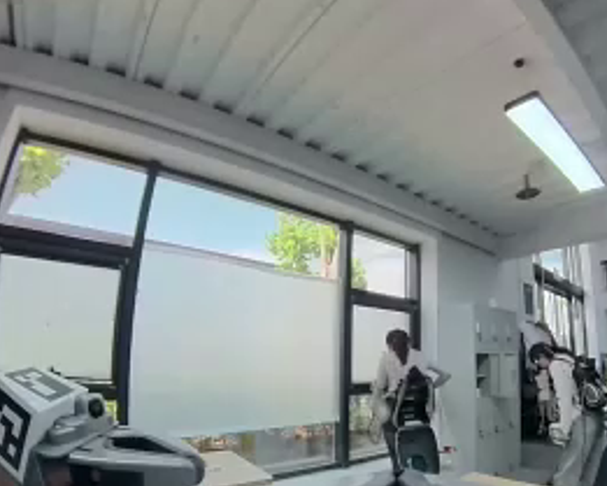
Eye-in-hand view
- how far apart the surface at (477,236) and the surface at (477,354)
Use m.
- Around 1.484 m
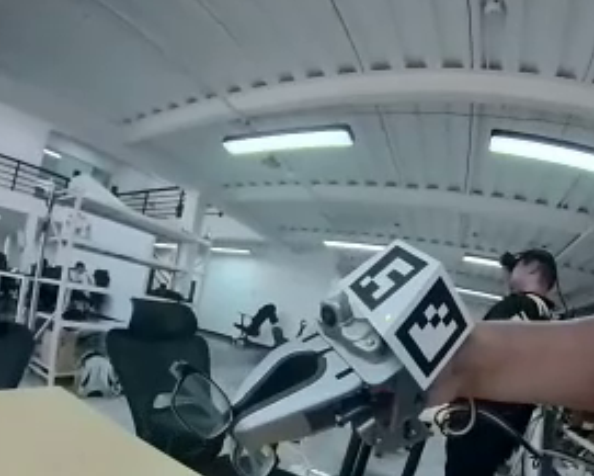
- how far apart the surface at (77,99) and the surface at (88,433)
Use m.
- Around 3.527 m
